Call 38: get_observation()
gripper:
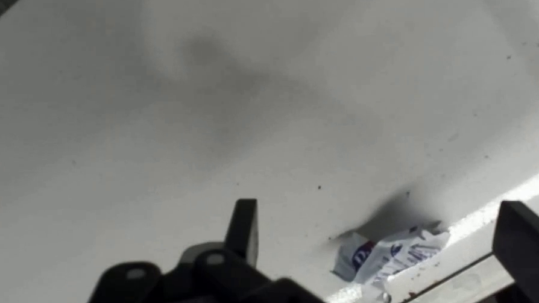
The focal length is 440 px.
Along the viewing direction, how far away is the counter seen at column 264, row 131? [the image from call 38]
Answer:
7.5 in
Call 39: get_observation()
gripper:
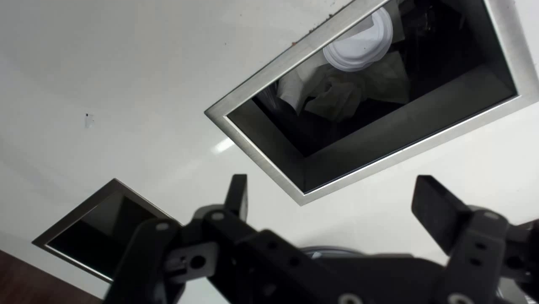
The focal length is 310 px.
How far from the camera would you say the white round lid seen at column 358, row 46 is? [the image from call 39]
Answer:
17.6 in
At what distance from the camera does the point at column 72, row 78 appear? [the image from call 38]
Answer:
7.7 in
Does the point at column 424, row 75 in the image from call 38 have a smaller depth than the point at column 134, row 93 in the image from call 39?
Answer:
Yes
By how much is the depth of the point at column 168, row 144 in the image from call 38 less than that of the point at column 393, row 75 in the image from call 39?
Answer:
10.9 in
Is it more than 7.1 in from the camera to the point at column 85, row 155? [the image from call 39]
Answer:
Yes
